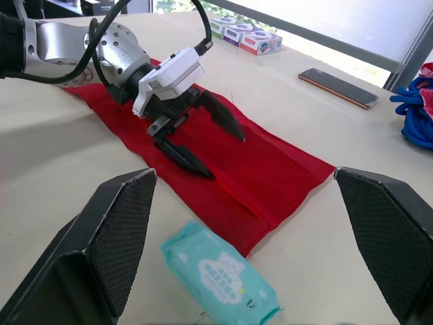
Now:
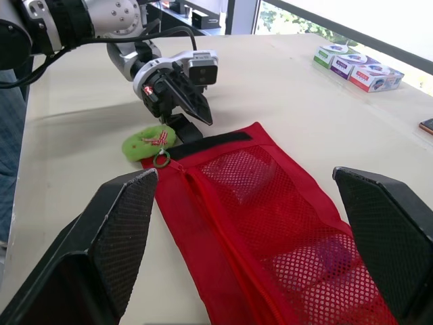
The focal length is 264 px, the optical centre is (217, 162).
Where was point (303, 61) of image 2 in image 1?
[199, 34]
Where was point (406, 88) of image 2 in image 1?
[287, 50]
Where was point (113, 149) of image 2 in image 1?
[8, 132]
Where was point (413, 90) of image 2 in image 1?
[292, 51]
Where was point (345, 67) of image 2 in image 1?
[235, 35]
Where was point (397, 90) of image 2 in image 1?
[280, 52]
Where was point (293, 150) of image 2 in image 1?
hidden
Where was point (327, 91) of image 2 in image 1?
[222, 57]
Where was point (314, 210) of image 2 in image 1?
[220, 148]
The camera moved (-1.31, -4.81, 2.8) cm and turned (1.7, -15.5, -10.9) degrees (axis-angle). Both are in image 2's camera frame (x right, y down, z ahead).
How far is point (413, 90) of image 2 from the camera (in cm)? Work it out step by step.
Same point in image 1: (292, 51)
Lens distortion: small
Corrected for the turn = (292, 51) rotated by (-1.7, 15.5, 10.9) degrees = (399, 71)
Parallax in y = 71 - 90 = -19 px
Pixels from centre = 71 - 162 = -91 px
Depth = (focal length * move down - pixels from centre * move ahead) / parallax = (264 * (-4.81) - (-91) * 2.8) / (-19) = (-1269.84 - (-254.8)) / (-19) = -1015.04 / (-19) = 53.4 cm
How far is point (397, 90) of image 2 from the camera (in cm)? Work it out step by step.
Same point in image 1: (280, 52)
Lens distortion: small
Corrected for the turn = (280, 52) rotated by (-1.7, 15.5, 10.9) degrees = (383, 71)
Parallax in y = 71 - 90 = -19 px
Pixels from centre = 71 - 162 = -91 px
Depth = (focal length * move down - pixels from centre * move ahead) / parallax = (264 * (-4.81) - (-91) * 2.8) / (-19) = (-1269.84 - (-254.8)) / (-19) = -1015.04 / (-19) = 53.4 cm
